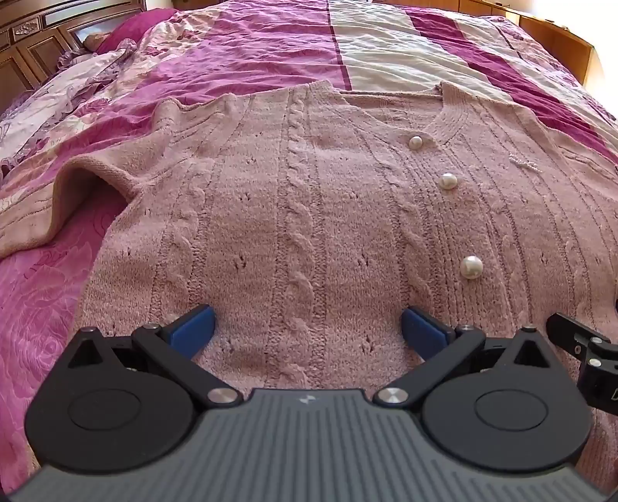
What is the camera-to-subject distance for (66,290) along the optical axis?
0.14 m

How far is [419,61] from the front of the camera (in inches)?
17.11

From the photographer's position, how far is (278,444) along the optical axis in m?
0.04

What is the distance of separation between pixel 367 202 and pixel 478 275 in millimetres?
83

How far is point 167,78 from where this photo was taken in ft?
1.57

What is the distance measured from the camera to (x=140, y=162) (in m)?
0.20

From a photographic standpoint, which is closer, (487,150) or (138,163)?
(138,163)

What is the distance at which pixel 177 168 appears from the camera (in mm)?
217

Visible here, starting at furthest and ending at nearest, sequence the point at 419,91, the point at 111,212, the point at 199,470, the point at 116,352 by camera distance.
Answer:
1. the point at 419,91
2. the point at 111,212
3. the point at 116,352
4. the point at 199,470

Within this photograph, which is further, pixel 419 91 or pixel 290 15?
pixel 290 15

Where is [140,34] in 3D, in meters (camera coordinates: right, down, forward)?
(-0.632, -0.776, 0.727)

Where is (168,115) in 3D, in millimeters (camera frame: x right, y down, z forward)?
(-145, -132, 254)

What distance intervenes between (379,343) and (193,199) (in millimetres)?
149

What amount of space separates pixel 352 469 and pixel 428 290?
0.390 feet

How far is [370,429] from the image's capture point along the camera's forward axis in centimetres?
4.8

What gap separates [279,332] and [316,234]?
62 mm

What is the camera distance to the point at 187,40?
0.73 metres
